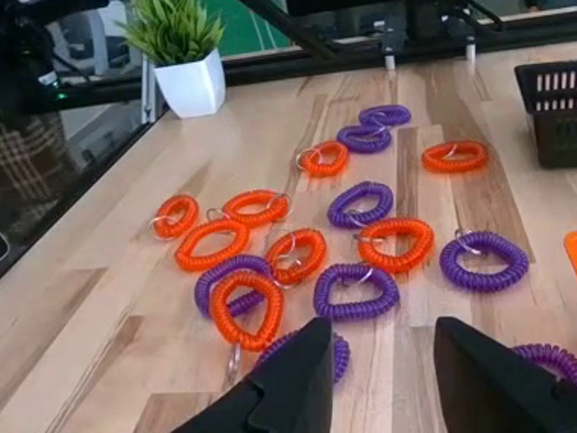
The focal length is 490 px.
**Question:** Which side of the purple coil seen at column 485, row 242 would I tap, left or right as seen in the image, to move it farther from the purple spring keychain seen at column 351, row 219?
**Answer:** left

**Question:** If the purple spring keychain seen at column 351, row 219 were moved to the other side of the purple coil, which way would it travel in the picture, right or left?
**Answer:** right

